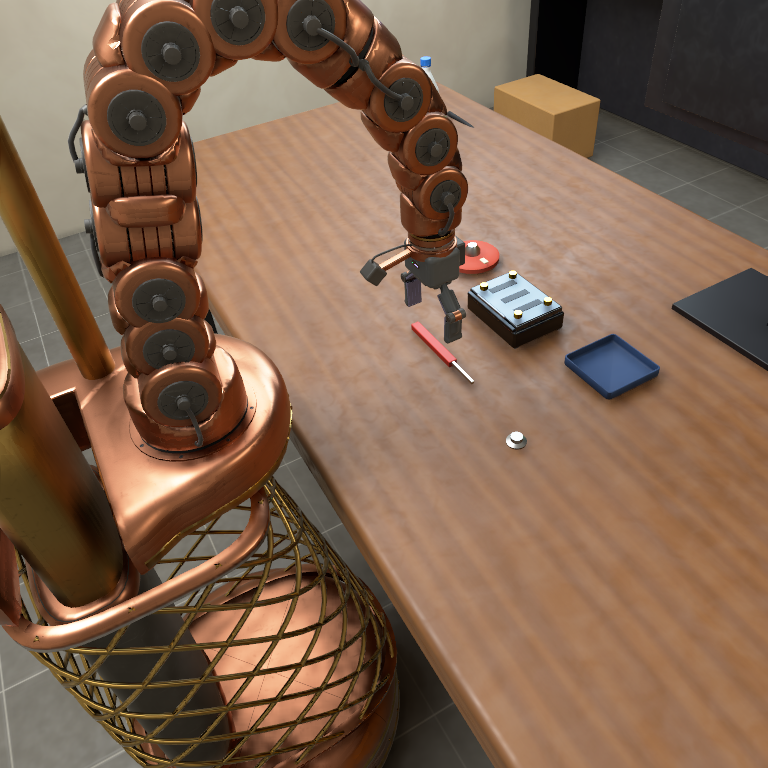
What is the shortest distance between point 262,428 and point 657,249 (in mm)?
1018

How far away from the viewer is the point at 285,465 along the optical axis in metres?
2.169

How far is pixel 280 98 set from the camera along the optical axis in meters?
3.515

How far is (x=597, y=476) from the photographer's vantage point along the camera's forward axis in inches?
41.22

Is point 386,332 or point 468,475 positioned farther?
point 386,332

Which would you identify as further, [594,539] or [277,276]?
[277,276]

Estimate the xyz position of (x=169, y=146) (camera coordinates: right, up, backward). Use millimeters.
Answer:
(-214, 237, -672)

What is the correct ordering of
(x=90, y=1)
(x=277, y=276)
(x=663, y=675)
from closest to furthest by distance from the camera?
(x=663, y=675), (x=277, y=276), (x=90, y=1)

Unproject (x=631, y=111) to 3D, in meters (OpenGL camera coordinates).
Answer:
(1.370, 1.508, -3.727)

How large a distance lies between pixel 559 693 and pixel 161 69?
0.807 m

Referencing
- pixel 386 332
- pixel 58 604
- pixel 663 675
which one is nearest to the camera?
pixel 663 675

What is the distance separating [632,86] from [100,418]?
3613 millimetres

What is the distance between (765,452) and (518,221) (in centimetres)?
80.3

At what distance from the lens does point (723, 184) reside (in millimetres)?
3273

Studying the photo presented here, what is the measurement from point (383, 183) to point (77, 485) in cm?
124.7

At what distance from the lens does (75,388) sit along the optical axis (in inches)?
40.35

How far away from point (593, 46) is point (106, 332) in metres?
3.044

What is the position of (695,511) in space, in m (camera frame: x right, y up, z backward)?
(0.456, -0.187, -0.987)

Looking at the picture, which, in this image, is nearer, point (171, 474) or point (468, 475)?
point (171, 474)

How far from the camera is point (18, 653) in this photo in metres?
1.765

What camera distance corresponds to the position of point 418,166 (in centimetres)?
79.0

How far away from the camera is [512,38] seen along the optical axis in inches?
156.75

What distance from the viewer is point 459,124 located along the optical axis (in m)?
2.069
